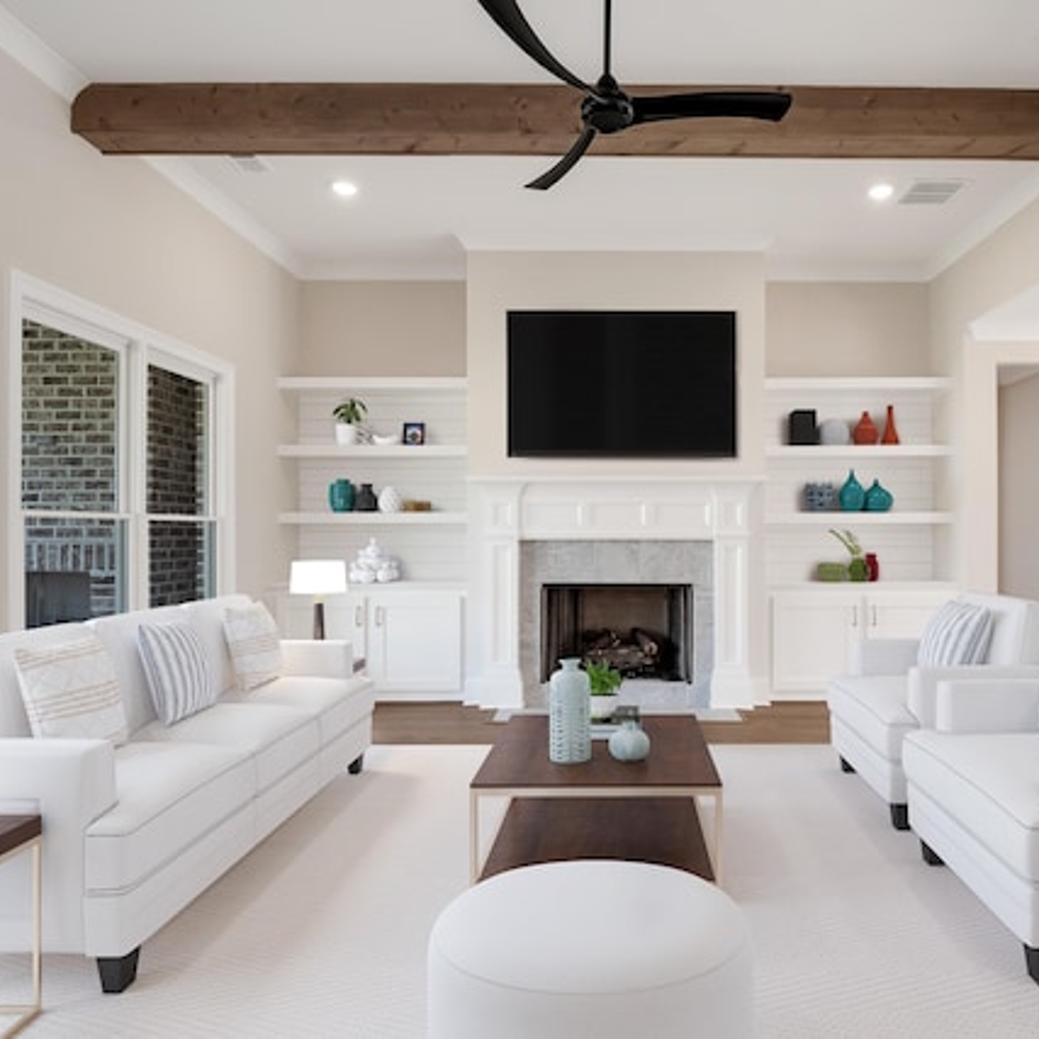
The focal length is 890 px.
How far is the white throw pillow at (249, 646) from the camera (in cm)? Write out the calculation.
Opposite edges: (243, 601), (263, 686)
Real span ~ 39.2 cm
Span in the image = sqrt((263 - 243)**2 + (686 - 601)**2) = 87 px
Depth = focal length * real span / span in the image = 890 * 39.2 / 87 = 401.0 cm
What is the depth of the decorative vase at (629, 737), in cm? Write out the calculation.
Opposite edges: (628, 705), (628, 762)
Real span ~ 19.8 cm
Span in the image = 762 - 705 = 57 px
Depth = focal length * real span / span in the image = 890 * 19.8 / 57 = 309.2 cm
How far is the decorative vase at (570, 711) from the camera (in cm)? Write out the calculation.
Opposite edges: (569, 658), (570, 765)
Real span ~ 37.3 cm
Span in the image = sqrt((570 - 569)**2 + (765 - 658)**2) = 107 px
Depth = focal length * real span / span in the image = 890 * 37.3 / 107 = 310.3 cm
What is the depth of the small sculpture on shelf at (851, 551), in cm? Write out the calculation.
Opposite edges: (842, 528), (865, 581)
Real span ~ 41.7 cm
Span in the image = sqrt((865 - 842)**2 + (581 - 528)**2) = 58 px
Depth = focal length * real span / span in the image = 890 * 41.7 / 58 = 639.9 cm
